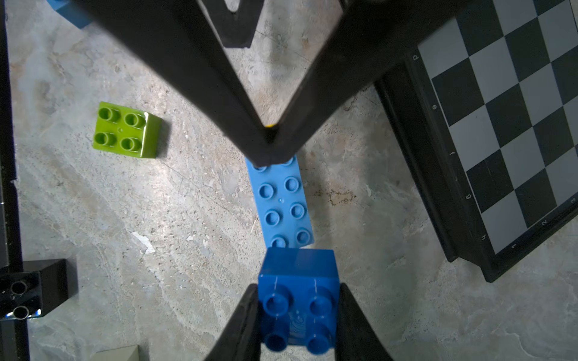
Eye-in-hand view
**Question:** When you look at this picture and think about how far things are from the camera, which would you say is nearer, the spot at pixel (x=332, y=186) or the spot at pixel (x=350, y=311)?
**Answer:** the spot at pixel (x=350, y=311)

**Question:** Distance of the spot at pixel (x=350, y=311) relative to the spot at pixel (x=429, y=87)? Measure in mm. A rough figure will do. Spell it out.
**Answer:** one hundred sixty-nine millimetres

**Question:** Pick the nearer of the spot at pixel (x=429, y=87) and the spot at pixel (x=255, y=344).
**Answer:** the spot at pixel (x=255, y=344)

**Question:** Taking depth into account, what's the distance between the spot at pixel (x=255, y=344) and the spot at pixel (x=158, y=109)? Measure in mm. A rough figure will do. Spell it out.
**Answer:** one hundred seventy-one millimetres

